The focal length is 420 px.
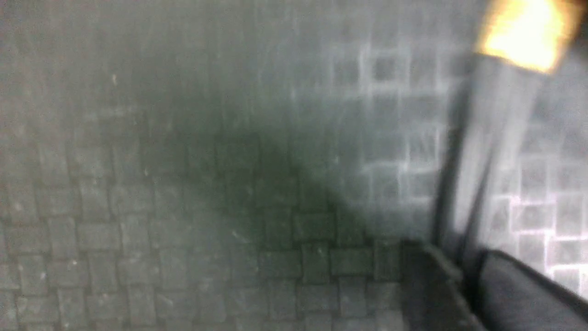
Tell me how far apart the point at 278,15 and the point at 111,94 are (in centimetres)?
5.4

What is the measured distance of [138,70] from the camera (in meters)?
0.12

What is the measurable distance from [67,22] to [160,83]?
0.104ft

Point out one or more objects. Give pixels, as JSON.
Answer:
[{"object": "chopsticks", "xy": [495, 138]}]

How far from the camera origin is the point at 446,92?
0.12 m

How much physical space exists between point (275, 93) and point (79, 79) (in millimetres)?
58

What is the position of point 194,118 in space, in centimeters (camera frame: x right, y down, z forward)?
(-3.2, -1.6, 12.5)

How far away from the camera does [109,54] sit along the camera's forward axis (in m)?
0.12

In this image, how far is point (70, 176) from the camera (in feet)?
0.42

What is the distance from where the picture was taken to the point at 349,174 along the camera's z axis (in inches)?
4.97

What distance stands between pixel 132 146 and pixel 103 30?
0.113 feet

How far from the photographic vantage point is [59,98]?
0.12 meters

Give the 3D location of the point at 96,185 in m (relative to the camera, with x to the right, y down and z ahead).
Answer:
(-0.063, 0.004, 0.128)

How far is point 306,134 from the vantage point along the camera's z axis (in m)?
0.12

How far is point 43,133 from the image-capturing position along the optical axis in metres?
0.13
